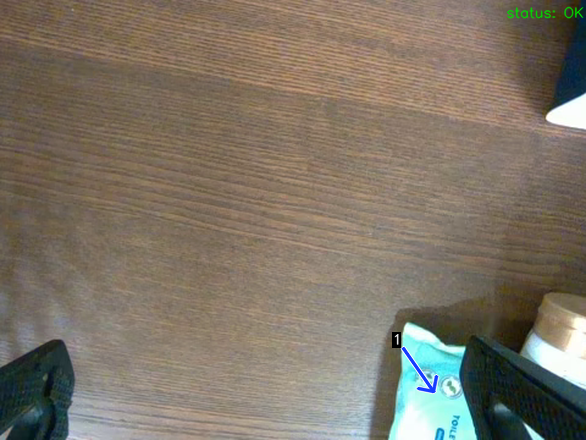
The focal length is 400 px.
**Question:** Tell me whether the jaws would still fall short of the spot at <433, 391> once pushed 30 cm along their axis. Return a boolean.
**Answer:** False

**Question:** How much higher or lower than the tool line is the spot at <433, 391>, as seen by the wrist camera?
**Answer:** Down: 14.7 cm.

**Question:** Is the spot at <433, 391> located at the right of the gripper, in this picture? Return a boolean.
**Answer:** True

